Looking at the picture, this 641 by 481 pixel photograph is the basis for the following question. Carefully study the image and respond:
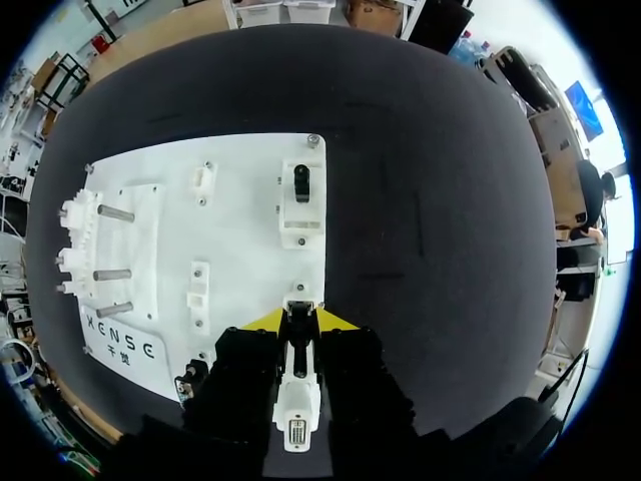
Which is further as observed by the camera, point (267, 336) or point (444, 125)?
point (444, 125)

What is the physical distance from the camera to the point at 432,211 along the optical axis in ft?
0.55

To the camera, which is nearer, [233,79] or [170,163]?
[170,163]

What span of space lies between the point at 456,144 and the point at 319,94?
15.7 cm

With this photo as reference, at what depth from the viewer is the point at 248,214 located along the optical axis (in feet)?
0.50

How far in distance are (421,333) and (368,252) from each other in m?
0.09

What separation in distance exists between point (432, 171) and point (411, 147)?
0.03 meters

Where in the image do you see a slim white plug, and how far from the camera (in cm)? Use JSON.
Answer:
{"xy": [298, 386], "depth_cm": 10.8}

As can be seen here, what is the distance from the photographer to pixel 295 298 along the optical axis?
14.4cm

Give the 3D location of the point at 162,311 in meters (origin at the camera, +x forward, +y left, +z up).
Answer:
(0.139, 0.123, -0.065)

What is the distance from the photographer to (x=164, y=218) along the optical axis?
0.15m

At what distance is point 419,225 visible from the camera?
0.17 metres

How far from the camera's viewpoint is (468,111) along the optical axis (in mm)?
186

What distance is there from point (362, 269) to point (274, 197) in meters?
0.09

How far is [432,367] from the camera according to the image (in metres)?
0.15

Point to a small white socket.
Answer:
(298, 298)

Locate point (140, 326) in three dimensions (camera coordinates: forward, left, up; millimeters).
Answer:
(136, 155, -85)

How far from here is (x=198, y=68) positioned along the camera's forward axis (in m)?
0.17

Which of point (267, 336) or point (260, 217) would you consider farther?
point (260, 217)
